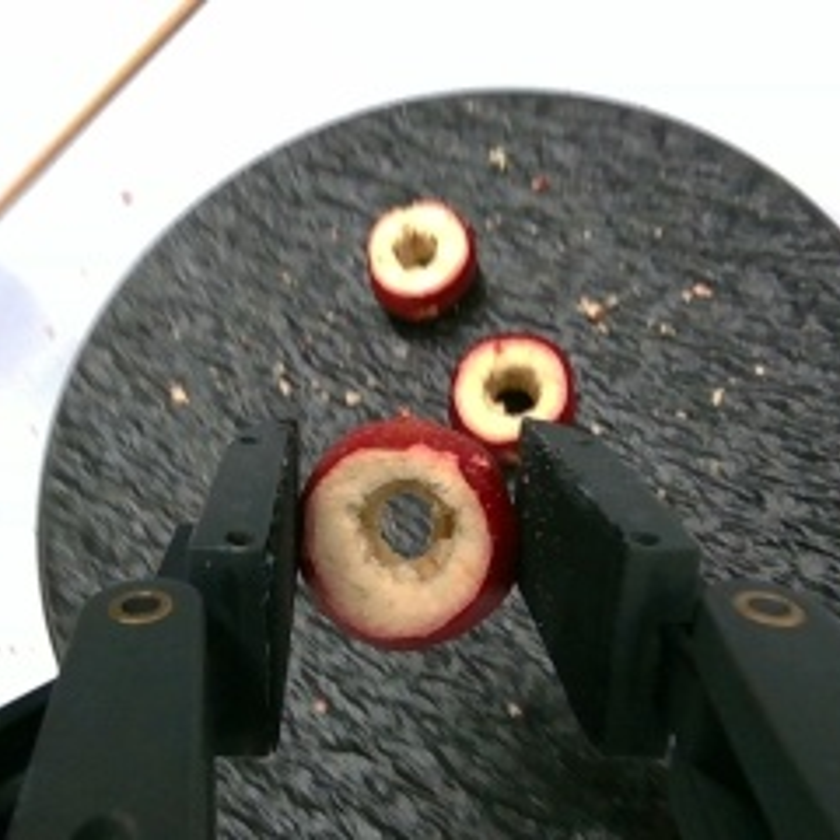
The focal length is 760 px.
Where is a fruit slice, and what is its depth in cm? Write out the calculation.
Position in the image: (404, 603)
Edge pixels: (407, 418), (407, 649)
Size in the image = 649 - 418 = 231 px
Real size ≈ 2.8 cm
Depth = focal length × real size / size in the image = 760 × 2.8 / 231 = 9.2 cm
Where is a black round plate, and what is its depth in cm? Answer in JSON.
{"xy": [757, 386], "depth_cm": 17.0}
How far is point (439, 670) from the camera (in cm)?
17.1
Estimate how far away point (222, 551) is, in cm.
7.1
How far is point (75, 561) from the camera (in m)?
0.196
